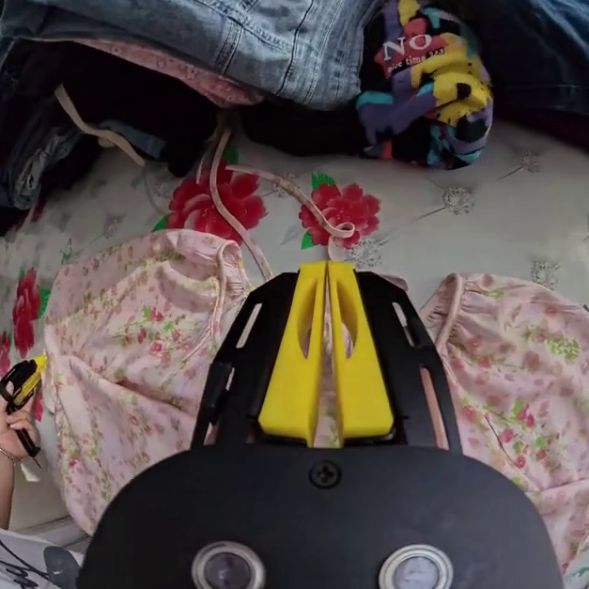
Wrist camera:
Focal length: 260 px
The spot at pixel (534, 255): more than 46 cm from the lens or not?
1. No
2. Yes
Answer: 1.
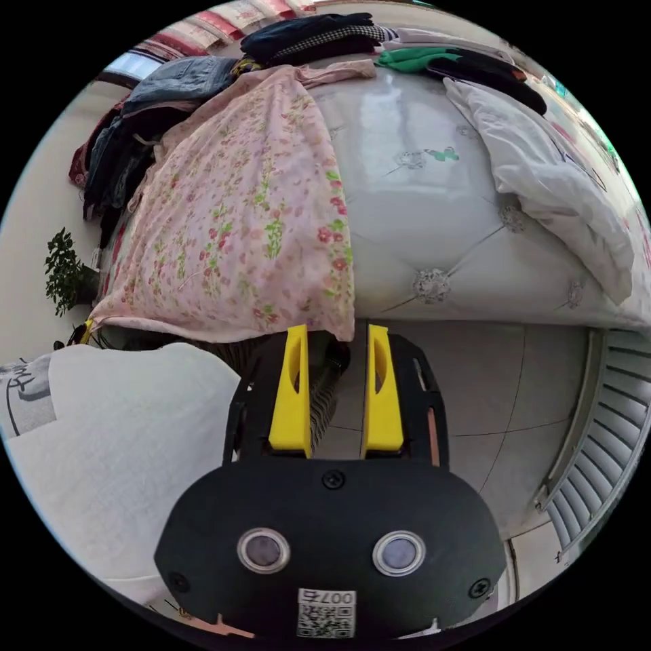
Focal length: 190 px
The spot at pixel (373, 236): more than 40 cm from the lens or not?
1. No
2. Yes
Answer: 1.
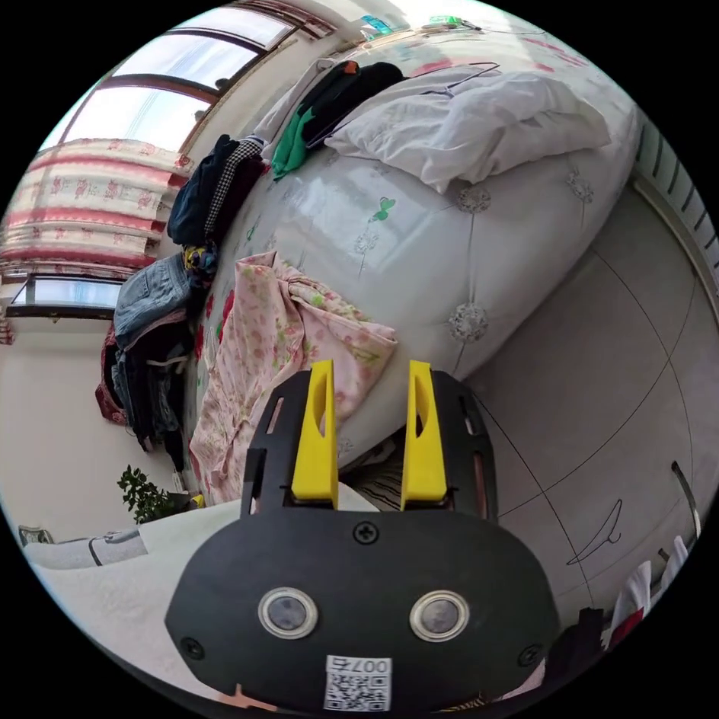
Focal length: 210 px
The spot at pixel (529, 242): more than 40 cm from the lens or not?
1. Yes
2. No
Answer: 2.
